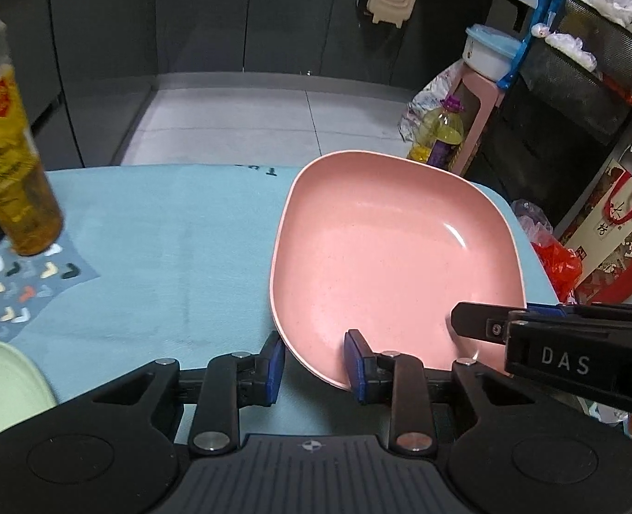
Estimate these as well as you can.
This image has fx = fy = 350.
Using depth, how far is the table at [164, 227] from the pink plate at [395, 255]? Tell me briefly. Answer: Straight line: 17.1 centimeters.
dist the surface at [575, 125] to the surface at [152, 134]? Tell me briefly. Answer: Roughly 138.1 centimeters.
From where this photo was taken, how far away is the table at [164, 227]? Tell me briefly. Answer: I'd say 24.8 centimeters.
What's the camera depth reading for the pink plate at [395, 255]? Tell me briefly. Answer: Its depth is about 19.9 centimeters.
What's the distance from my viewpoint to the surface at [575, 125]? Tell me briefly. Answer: Roughly 64.3 centimeters from the viewpoint.
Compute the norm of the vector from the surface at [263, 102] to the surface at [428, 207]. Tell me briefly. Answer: Estimated: 137.9 centimeters.
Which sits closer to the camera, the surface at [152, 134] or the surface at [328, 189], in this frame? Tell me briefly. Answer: The surface at [328, 189] is the nearer one.
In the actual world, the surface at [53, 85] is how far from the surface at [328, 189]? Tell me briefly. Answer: They're about 71.4 centimeters apart.
